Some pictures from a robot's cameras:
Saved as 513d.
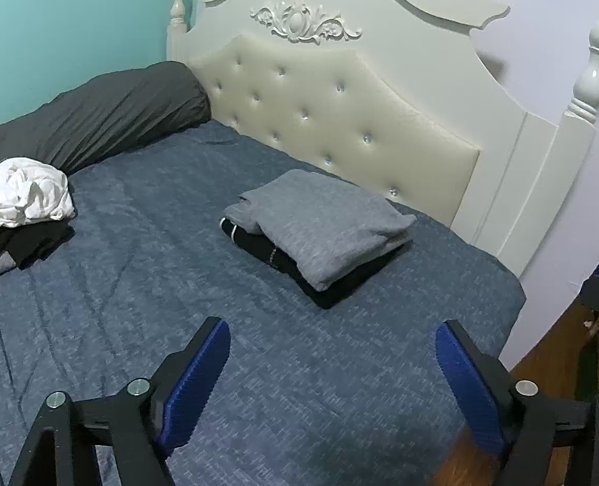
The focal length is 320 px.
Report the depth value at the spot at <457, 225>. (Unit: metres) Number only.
0.662
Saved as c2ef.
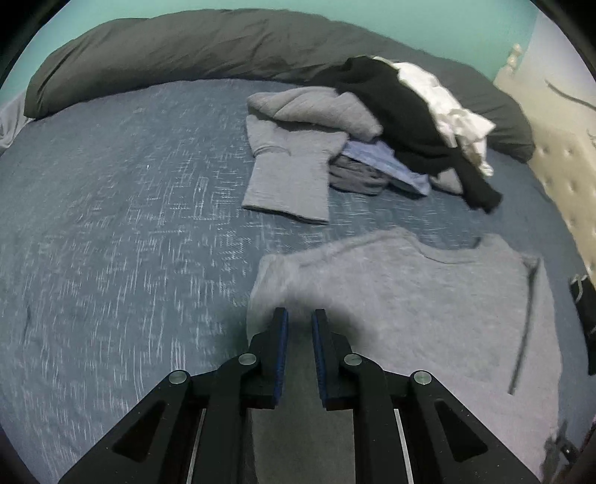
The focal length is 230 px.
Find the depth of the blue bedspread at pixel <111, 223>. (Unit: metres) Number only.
0.157
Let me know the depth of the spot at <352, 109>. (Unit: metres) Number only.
0.223
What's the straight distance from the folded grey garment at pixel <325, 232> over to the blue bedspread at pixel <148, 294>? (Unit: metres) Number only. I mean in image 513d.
0.326
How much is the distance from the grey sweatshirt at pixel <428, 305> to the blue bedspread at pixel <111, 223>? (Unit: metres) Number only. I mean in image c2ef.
0.295
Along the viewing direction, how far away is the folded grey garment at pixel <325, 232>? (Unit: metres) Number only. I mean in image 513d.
0.493
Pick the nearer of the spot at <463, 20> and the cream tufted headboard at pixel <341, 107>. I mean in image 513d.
spot at <463, 20>
